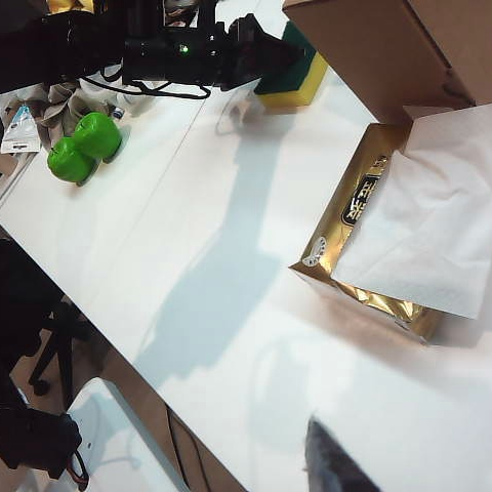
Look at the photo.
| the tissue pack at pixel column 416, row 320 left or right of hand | right |
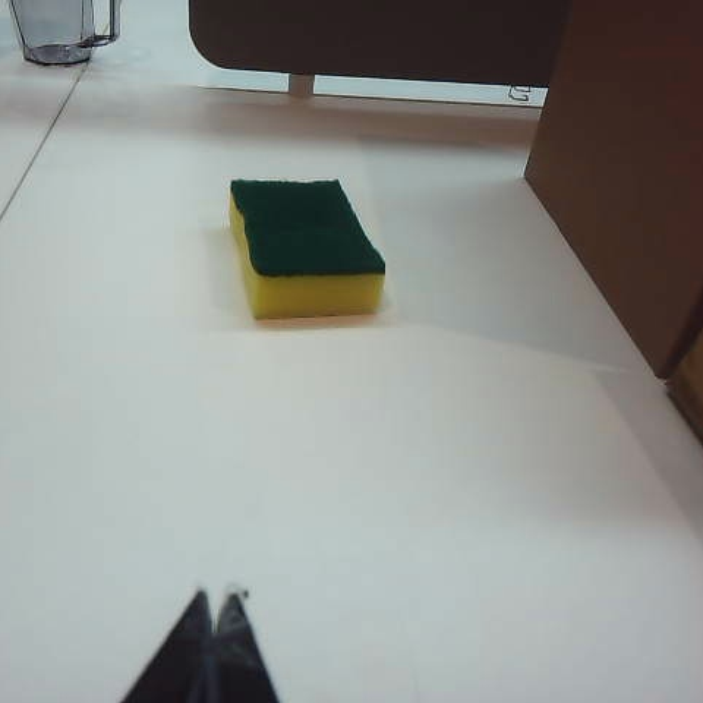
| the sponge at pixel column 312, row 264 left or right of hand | right |
